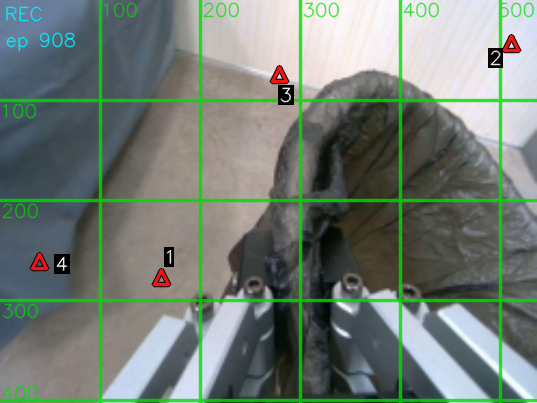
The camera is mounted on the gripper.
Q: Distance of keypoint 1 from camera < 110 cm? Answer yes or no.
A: yes
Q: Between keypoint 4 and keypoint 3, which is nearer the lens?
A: Keypoint 4 is closest.
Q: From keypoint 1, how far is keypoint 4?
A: I'd say 20 cm.
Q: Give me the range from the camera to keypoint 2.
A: 76 cm.
